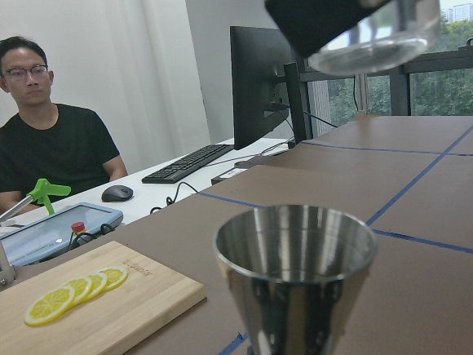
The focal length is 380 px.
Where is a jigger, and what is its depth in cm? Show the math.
Pixel: (302, 290)
Opposite edges: (227, 281), (363, 281)
Apparent span = 363 - 227 = 136 px
Real span: about 6.1 cm
Distance = focal length * real span / apparent span = 380 * 6.1 / 136 = 17.0 cm
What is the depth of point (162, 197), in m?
1.167
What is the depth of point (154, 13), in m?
2.450
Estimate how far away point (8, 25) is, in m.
2.177
